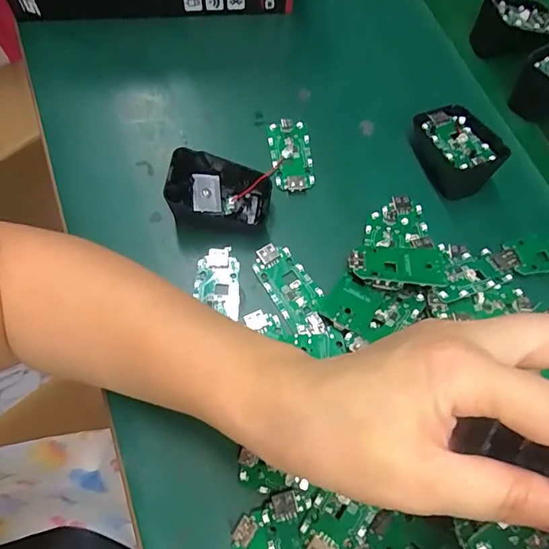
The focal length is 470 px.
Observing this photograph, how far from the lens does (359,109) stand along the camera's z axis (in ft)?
1.257

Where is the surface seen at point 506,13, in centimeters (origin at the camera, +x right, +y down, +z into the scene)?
(19.4, -21.7, 39.0)

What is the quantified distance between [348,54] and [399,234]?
0.183 metres

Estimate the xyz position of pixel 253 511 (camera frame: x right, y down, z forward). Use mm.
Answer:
(-11, 133, 262)

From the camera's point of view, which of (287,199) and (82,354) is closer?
(82,354)

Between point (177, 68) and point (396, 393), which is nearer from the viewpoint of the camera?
point (396, 393)

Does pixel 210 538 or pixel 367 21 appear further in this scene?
pixel 367 21

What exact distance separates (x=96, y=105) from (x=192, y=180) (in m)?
0.125

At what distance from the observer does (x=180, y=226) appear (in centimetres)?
33.1

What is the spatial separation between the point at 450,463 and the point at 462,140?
0.257m

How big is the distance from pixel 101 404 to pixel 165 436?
352 mm

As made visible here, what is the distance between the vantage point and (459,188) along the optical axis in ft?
1.105

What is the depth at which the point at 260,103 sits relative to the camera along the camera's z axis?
1.241 ft

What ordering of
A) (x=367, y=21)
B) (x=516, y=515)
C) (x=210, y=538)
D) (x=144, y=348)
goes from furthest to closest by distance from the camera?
(x=367, y=21)
(x=210, y=538)
(x=144, y=348)
(x=516, y=515)

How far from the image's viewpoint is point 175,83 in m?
0.379

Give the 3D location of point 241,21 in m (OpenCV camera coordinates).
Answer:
(-0.029, -0.224, 0.413)

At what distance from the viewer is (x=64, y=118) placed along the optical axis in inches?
14.49

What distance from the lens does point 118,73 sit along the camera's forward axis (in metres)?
0.373

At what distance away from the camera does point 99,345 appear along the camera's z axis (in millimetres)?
230

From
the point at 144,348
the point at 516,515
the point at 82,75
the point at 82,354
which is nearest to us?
the point at 516,515

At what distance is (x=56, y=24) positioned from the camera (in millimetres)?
398

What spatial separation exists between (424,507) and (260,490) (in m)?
0.135

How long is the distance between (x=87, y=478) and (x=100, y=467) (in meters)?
0.015
